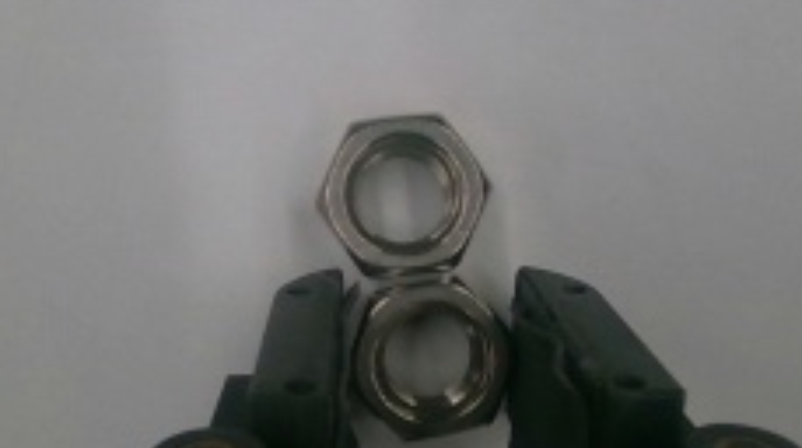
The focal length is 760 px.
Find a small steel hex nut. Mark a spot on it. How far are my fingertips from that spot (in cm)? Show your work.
Where the fingertips would meet: pixel (423, 327), depth ≈ 11.2 cm
Small steel hex nut: pixel (422, 138), depth ≈ 9.0 cm
Ahead = object depth - fingertip depth = 9.0 - 11.2 = -2.2 cm
Right of the fingertips ≈ -0.2 cm
Down from the fingertips ≈ -2.4 cm
Distance = sqrt(ahead^2 + right^2 + down^2) = sqrt((-2.2)^2 + (-0.2)^2 + (-2.4)^2) = 3.3 cm
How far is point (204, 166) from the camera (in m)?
0.111
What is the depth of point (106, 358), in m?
0.112
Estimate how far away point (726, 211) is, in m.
0.111
